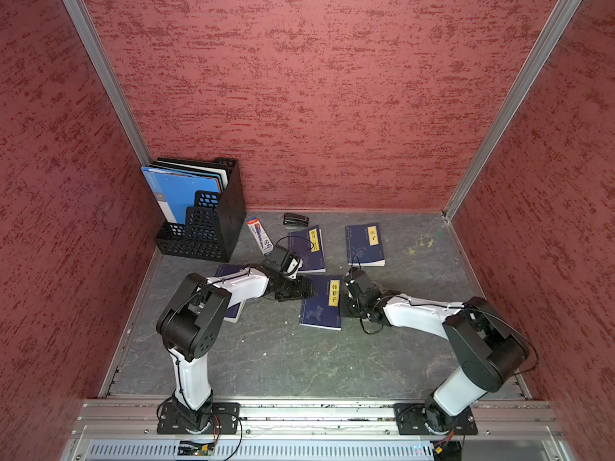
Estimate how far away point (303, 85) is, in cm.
85.9
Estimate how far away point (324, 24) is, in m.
0.746
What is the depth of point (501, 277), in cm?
95.8
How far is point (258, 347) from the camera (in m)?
0.880
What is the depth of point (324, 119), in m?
0.939
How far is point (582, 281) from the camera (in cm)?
68.8
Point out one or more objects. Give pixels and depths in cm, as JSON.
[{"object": "dark folders in organizer", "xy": [220, 171], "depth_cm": 91.7}, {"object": "black mesh file organizer", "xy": [212, 213], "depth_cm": 86.7}, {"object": "blue folder in organizer", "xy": [177, 193], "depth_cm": 92.7}, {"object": "aluminium mounting rail", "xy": [494, 419], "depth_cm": 77.2}]
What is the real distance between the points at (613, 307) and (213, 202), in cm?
103.0
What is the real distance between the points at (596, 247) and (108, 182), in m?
1.269
